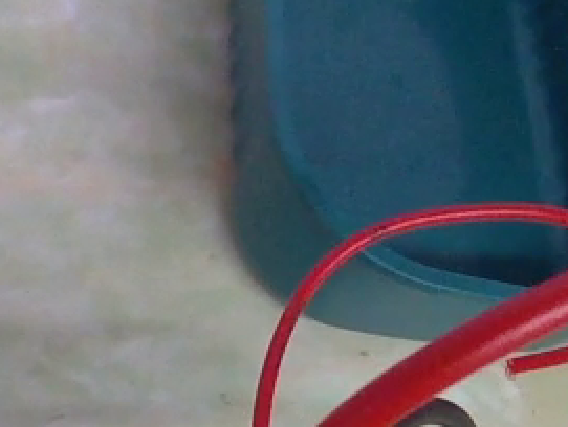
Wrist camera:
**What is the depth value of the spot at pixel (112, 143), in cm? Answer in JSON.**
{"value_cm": 27.3}

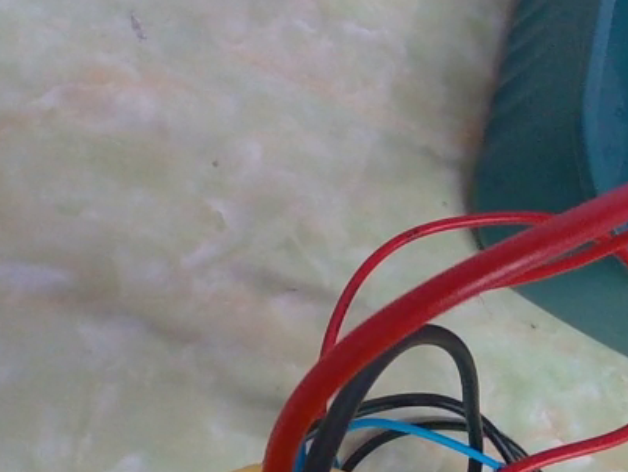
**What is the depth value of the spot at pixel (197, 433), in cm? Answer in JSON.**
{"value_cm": 17.2}

